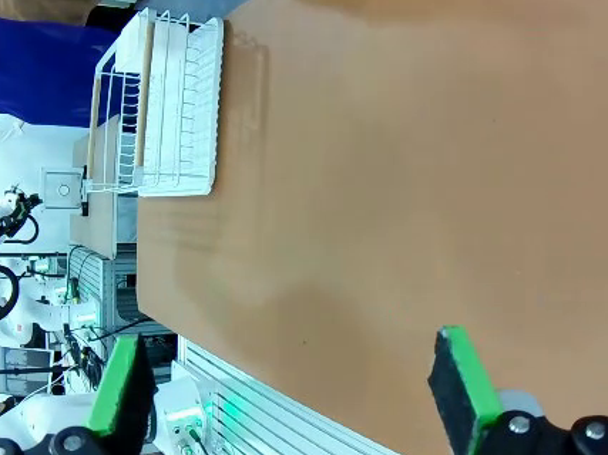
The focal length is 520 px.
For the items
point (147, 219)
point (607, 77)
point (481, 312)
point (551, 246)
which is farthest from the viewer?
point (147, 219)

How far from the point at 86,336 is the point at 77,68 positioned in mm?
1174

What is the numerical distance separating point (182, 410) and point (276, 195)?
2.038ft

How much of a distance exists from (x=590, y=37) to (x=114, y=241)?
6.395 feet

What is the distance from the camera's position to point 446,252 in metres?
0.47

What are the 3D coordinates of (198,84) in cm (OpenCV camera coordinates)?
(-19.7, -26.8, 92.6)

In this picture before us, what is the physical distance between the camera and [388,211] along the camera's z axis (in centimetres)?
53.3

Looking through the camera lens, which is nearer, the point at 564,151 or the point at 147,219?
the point at 564,151

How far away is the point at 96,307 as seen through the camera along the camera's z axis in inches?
79.51

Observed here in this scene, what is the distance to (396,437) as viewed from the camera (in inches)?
19.84

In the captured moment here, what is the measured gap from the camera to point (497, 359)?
412 millimetres

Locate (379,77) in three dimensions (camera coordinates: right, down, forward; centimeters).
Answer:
(8.3, -16.5, 54.7)

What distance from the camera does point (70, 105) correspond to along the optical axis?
6.993 ft

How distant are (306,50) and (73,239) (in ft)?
7.89

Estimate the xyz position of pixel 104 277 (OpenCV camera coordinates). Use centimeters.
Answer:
(-81.6, 20.9, 199.8)

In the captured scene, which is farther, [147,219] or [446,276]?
[147,219]

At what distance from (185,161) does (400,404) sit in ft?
2.15

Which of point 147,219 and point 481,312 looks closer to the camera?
point 481,312

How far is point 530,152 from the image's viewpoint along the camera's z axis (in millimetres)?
394

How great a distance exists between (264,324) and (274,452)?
32.1 centimetres

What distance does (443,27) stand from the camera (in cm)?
47.1

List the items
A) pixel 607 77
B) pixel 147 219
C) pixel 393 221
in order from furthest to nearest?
1. pixel 147 219
2. pixel 393 221
3. pixel 607 77

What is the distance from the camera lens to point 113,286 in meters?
2.02
